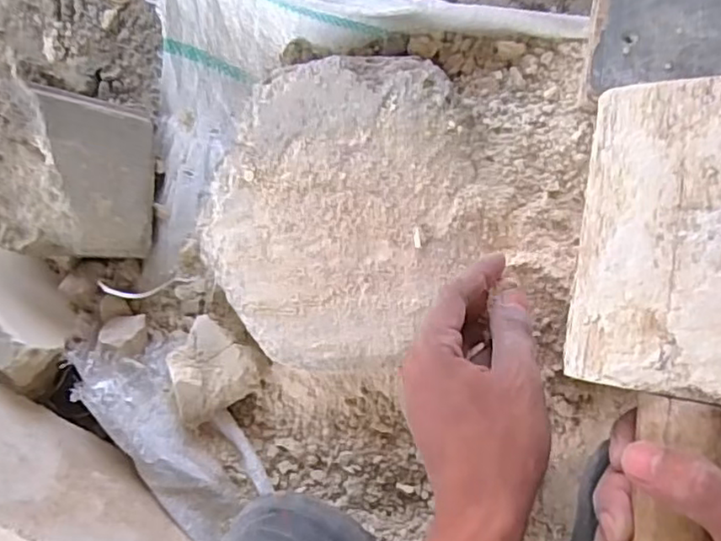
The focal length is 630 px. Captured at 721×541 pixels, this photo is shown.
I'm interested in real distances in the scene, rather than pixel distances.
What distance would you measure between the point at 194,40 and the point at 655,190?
0.323 metres

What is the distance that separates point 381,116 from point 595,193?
14.0cm

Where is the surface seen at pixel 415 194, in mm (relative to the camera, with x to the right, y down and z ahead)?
(33, -46, 382)

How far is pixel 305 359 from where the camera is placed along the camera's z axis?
0.405m

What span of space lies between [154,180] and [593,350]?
1.060 feet

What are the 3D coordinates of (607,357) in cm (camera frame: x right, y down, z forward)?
(10.9, 3.8, 27.9)

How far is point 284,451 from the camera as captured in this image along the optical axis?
17.64 inches

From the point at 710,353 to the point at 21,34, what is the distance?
0.534 m

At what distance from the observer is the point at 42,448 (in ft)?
1.356

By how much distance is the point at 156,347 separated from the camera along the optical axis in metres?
0.467

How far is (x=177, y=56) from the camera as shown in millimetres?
447

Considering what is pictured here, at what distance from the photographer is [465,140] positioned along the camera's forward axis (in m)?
0.382

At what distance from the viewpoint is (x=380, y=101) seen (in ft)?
1.250

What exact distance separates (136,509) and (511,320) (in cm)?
28.5

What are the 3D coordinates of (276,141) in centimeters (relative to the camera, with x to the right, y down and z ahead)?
(-5.2, -8.1, 39.5)

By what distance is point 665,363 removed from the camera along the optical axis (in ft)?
0.867

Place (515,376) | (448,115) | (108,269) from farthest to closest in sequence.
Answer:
(108,269) > (448,115) > (515,376)

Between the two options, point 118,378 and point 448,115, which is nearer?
point 448,115

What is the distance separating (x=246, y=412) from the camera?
0.455 metres

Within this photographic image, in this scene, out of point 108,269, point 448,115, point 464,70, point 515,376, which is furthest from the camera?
point 108,269

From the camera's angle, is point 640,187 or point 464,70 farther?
point 464,70

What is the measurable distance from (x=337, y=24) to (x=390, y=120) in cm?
10.5

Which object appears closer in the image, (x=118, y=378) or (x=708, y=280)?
(x=708, y=280)
